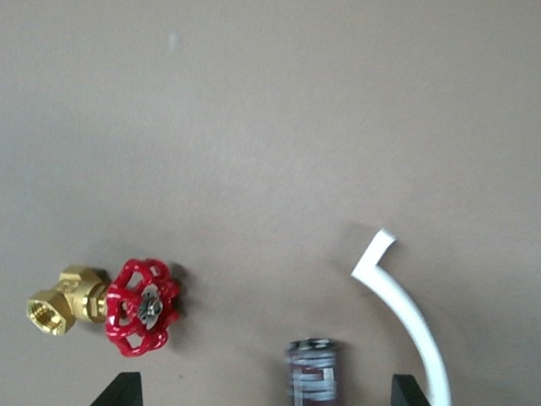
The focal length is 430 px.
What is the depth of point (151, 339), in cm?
22.0
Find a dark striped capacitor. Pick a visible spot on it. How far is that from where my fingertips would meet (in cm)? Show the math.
Where the fingertips would meet: at (266, 396), depth ≈ 16.4 cm
Dark striped capacitor: at (314, 390), depth ≈ 20.8 cm
Forward = object depth - fingertip depth = 20.8 - 16.4 = 4.4 cm
Right of the fingertips ≈ 2.1 cm
Down from the fingertips ≈ 1.3 cm
Total distance = √(forward² + right² + down²) = √(4.4² + 2.1² + 1.3²) = 5.0 cm
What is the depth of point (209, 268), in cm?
24.3
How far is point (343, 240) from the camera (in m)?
0.23
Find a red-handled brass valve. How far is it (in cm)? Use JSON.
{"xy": [120, 308], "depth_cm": 20.6}
